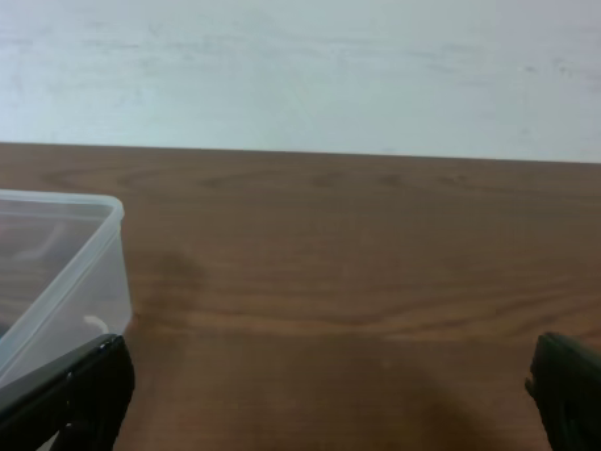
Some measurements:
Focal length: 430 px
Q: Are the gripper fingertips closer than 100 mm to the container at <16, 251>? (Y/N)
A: N
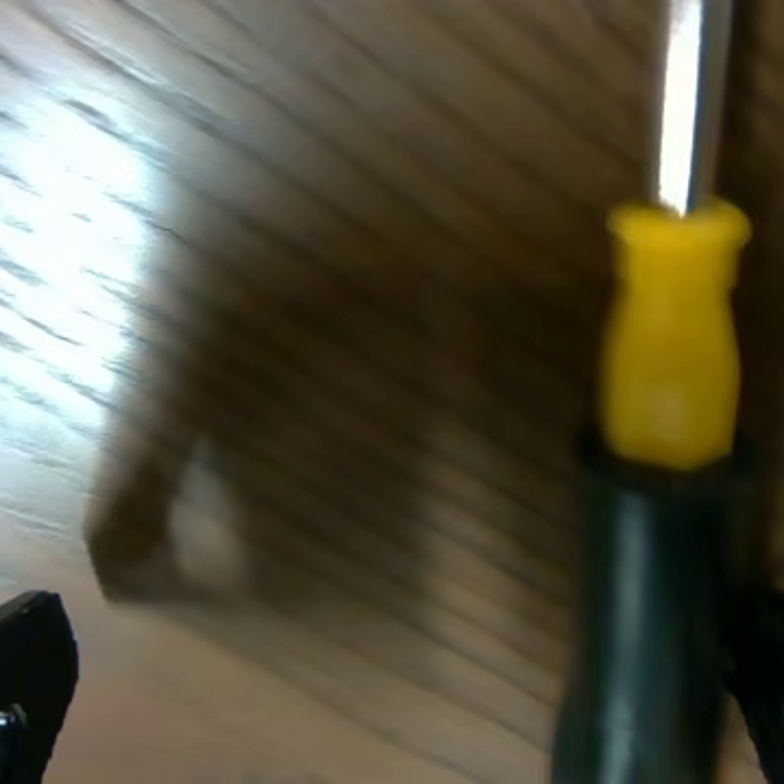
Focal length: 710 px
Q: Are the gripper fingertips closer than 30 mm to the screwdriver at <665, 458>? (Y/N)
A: N
